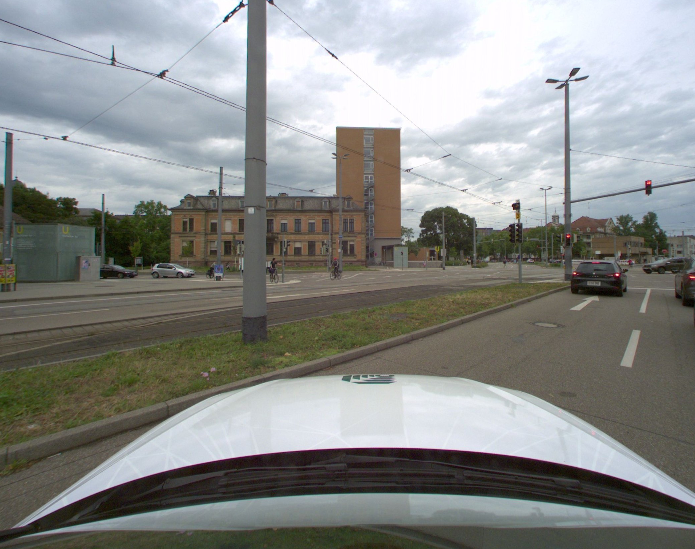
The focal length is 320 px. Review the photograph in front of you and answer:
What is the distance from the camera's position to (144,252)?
223ft

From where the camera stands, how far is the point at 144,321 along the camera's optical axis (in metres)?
8.10

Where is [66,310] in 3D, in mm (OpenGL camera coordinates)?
(-8640, -1058, -10540)

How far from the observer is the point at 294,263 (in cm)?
6118

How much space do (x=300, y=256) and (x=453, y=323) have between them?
55368mm

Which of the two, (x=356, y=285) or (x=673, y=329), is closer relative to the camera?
(x=673, y=329)

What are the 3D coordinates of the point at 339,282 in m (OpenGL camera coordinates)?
(-0.57, -0.50, -23.56)

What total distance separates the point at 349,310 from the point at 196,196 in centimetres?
6315

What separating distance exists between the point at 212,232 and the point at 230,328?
5903 centimetres

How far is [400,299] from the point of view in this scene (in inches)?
465

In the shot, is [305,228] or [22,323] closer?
[22,323]

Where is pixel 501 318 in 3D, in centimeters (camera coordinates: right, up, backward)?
(381, -106, -783)

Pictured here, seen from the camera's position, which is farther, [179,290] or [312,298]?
[179,290]

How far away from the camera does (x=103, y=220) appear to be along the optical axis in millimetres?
57160

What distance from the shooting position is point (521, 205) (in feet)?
57.1

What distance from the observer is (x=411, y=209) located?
25.4m

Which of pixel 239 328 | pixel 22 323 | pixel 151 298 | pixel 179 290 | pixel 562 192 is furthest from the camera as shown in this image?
pixel 562 192

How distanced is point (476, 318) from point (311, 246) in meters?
60.8

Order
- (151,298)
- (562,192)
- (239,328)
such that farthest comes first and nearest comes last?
(562,192)
(151,298)
(239,328)

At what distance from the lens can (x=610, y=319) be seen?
25.1 ft

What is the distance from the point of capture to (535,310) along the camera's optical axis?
29.8 feet

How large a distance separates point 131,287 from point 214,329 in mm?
14386

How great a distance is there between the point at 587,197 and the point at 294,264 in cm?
4738
